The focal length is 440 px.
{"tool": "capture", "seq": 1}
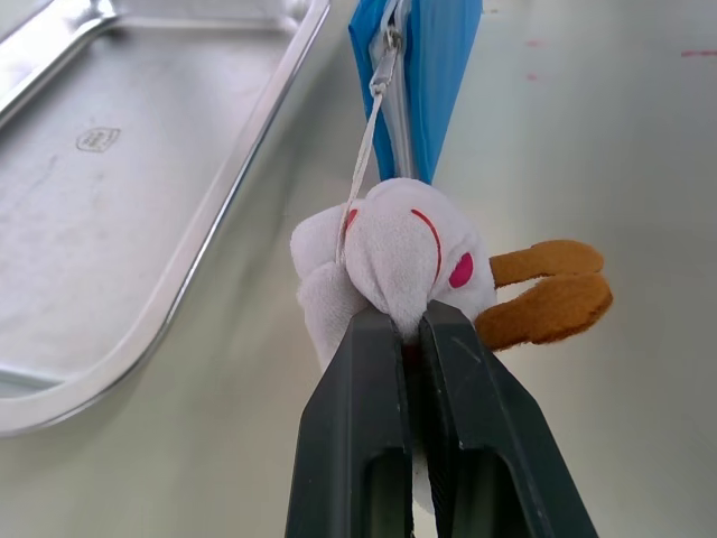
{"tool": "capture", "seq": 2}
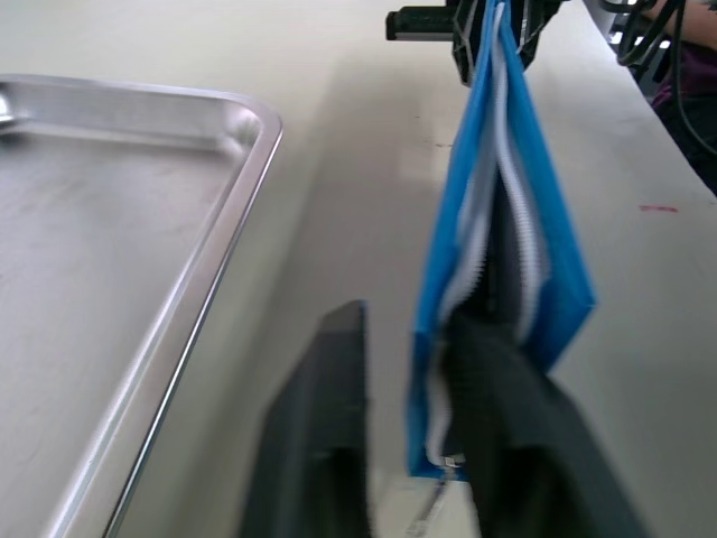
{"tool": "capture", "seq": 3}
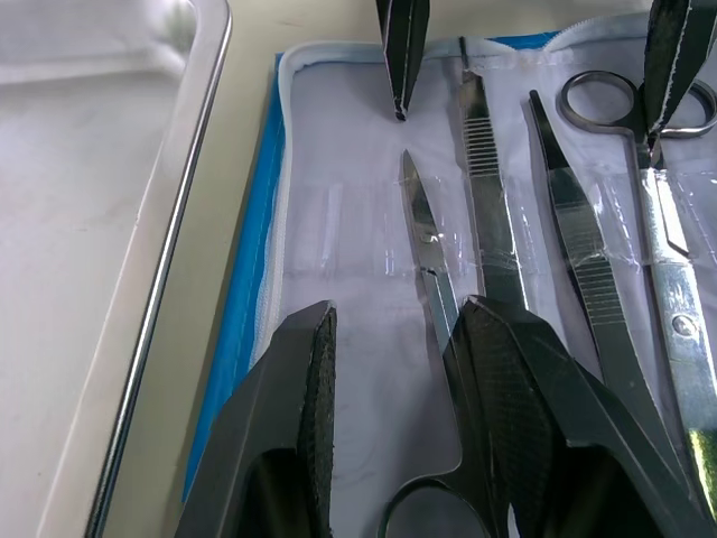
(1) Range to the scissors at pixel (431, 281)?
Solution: around 10.9cm
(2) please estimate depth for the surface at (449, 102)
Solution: around 14.1cm
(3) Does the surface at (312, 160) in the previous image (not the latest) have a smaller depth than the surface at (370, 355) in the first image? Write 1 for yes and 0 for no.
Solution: 0
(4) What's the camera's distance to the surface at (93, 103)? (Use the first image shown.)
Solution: around 27.5cm
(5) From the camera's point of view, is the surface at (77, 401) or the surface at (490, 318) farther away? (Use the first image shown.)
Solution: the surface at (77, 401)
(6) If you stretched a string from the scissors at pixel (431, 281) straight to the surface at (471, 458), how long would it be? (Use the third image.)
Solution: around 4.2cm
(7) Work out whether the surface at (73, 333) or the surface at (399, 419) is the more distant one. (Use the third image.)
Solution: the surface at (73, 333)
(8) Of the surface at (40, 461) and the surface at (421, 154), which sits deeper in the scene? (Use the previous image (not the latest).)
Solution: the surface at (421, 154)
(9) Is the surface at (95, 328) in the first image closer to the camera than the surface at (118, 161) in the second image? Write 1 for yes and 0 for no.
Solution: 1
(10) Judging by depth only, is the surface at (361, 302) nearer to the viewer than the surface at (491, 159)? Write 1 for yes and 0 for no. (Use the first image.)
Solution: 1
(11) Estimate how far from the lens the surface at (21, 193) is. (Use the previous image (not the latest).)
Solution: around 23.4cm
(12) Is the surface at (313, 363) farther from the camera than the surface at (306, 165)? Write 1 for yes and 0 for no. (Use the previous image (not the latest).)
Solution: 0
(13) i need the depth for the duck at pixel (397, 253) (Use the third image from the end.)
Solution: around 8.8cm
